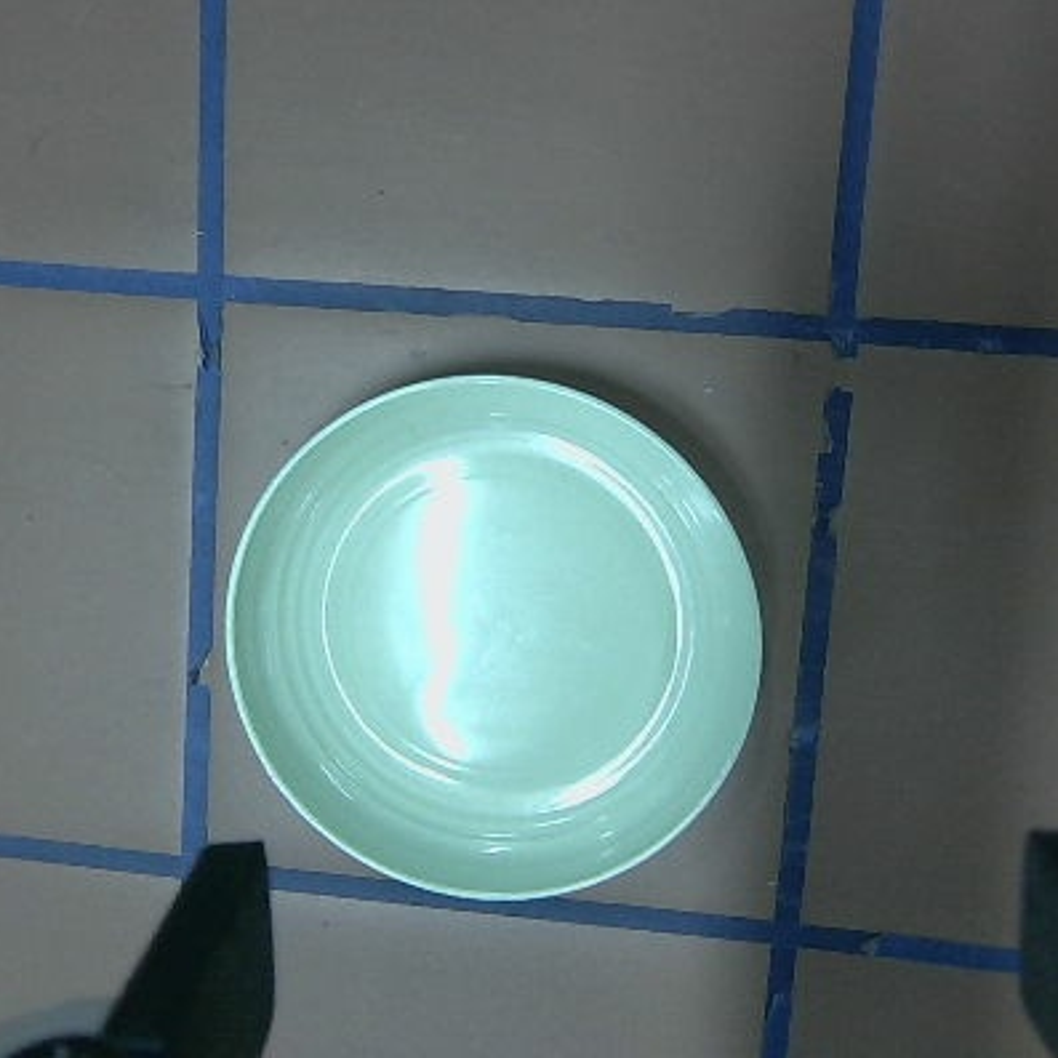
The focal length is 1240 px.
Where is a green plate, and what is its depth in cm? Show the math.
Pixel: (491, 635)
Edges: (227, 638), (760, 638)
Span in the image = 760 - 227 = 533 px
Real span ≈ 20.6 cm
Distance = focal length · real span / span in the image = 1240 · 20.6 / 533 = 47.9 cm
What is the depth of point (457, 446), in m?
0.478
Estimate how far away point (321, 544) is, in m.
0.485
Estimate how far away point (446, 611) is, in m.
0.489
